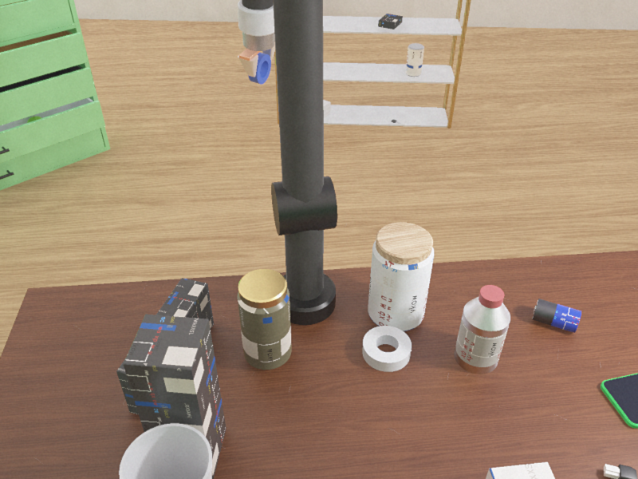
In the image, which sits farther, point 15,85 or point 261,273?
point 15,85

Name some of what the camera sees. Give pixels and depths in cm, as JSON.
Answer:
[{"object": "jar", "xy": [400, 275], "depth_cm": 81.0}, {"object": "bottle", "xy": [482, 331], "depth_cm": 77.5}, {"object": "plug", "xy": [620, 472], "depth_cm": 70.1}]

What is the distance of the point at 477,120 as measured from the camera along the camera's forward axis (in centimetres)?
269.3

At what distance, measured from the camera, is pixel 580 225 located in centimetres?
210.4

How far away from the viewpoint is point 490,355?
80.3cm

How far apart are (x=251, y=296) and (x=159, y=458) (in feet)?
0.697

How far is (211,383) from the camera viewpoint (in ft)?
2.186

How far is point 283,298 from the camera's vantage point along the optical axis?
2.508 ft

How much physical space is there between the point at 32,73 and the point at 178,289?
161.3 cm

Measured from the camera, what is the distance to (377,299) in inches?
33.83

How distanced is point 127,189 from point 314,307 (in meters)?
1.588

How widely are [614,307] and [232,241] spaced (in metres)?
1.335

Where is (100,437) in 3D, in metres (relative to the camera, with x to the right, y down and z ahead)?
(-0.270, 0.244, 0.749)

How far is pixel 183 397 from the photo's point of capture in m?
0.610

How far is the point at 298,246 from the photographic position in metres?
0.821

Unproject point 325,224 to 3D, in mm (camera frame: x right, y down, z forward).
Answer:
(9, -19, 796)

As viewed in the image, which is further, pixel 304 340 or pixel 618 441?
pixel 304 340

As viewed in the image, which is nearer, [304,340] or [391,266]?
[391,266]
